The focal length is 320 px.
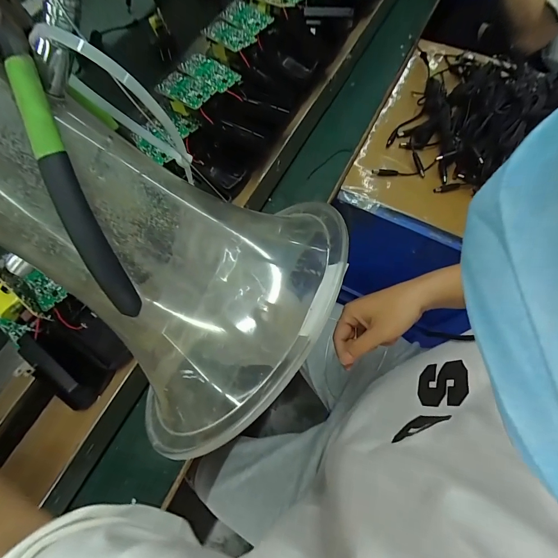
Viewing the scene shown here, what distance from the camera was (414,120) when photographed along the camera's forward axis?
526 mm

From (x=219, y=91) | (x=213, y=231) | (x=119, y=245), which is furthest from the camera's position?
(x=219, y=91)

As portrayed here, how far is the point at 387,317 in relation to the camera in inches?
14.64

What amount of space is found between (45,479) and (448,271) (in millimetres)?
451

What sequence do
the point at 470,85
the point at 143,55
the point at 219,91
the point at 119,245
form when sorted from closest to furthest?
the point at 119,245 < the point at 219,91 < the point at 470,85 < the point at 143,55

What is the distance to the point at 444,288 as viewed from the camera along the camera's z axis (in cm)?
36.5

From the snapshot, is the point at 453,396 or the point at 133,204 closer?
the point at 133,204

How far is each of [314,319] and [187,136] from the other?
305mm

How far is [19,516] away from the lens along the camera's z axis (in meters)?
0.190

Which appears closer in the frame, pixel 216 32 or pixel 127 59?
pixel 216 32

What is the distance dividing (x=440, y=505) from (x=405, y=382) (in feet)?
0.703

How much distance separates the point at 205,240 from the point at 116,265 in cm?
5.7

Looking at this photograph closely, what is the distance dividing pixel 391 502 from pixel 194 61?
0.450 metres

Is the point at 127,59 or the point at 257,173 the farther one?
the point at 127,59

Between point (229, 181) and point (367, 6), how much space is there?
0.401m

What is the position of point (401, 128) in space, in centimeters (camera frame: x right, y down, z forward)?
(19.8, -24.4, 51.9)

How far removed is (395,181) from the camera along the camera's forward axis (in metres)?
0.489

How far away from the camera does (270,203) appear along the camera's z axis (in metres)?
0.441

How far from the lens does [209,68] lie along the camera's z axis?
36.3 cm

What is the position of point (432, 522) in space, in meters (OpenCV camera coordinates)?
(0.074, 0.118, 0.155)

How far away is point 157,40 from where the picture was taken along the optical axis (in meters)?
0.522

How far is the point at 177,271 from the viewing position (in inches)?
6.12

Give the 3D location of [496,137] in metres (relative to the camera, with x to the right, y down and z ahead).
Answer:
(0.296, -0.193, 0.435)
